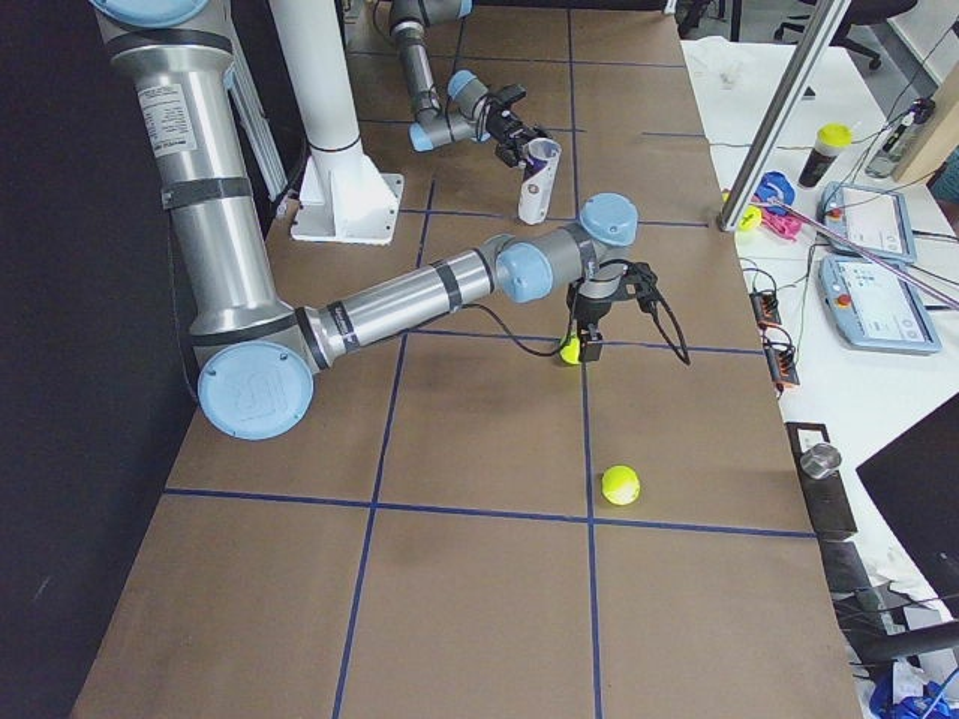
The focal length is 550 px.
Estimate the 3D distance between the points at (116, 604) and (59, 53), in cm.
86.2
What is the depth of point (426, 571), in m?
0.955
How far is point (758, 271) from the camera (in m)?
1.487
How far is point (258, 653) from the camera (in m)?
0.884
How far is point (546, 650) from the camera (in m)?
0.886
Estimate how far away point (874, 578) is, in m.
1.027
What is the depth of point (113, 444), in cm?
101.8
